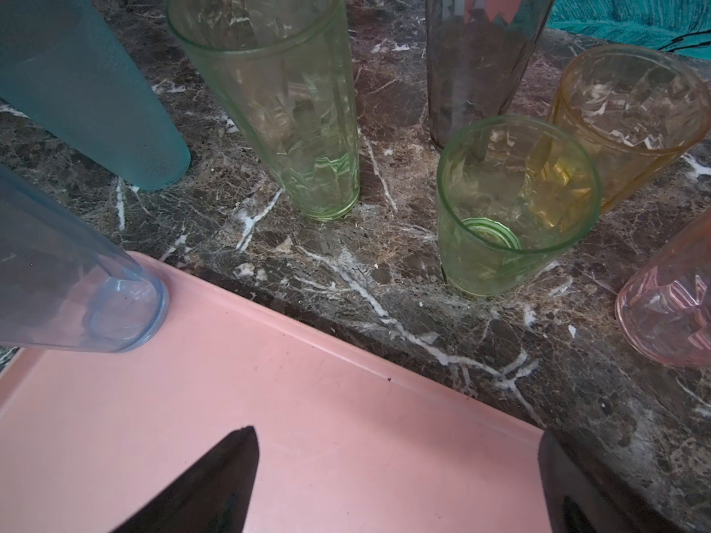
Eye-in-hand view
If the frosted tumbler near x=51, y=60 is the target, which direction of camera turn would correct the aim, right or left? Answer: left
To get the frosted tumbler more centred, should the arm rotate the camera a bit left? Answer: yes
